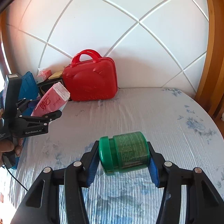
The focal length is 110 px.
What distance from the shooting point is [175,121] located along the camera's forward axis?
1.423ft

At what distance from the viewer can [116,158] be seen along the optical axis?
0.292ft

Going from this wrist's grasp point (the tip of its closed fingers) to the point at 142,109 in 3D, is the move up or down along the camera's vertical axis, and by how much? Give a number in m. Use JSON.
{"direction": "up", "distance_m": 0.055}

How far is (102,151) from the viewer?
3.65 inches

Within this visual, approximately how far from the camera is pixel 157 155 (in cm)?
8.3

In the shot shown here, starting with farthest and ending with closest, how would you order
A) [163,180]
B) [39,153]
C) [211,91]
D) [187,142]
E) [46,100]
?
[211,91] > [39,153] > [187,142] > [46,100] > [163,180]

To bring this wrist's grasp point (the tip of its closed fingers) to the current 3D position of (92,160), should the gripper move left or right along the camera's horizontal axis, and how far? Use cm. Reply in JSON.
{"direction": "left", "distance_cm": 3.1}

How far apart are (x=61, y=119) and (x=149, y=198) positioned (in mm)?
573

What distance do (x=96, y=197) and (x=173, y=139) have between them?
37.0cm

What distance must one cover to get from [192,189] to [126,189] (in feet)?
0.995

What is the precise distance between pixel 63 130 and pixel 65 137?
52mm

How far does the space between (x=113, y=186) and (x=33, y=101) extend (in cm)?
35.3

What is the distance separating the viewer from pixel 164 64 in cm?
56.0

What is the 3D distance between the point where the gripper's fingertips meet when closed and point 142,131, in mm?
327

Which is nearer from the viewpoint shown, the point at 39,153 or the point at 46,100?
the point at 46,100

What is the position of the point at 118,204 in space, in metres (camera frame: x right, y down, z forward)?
(0.011, 0.287, 0.236)

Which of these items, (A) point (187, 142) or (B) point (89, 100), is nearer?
(A) point (187, 142)

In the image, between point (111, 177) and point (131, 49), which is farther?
point (131, 49)

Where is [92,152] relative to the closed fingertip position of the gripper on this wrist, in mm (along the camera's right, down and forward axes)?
(-31, -4, -34)

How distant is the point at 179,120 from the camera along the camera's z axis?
17.10 inches

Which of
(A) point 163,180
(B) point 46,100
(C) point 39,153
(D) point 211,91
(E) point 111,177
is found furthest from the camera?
(D) point 211,91

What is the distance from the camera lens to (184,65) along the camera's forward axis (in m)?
0.525

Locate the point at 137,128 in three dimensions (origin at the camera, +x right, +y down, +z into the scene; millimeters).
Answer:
(111, 70, 449)

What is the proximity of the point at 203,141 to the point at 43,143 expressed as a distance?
2.536 feet

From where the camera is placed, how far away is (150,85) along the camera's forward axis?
67.4cm

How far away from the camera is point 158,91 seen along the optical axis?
63.5cm

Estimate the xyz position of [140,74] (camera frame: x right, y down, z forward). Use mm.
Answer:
(180, -244, 633)
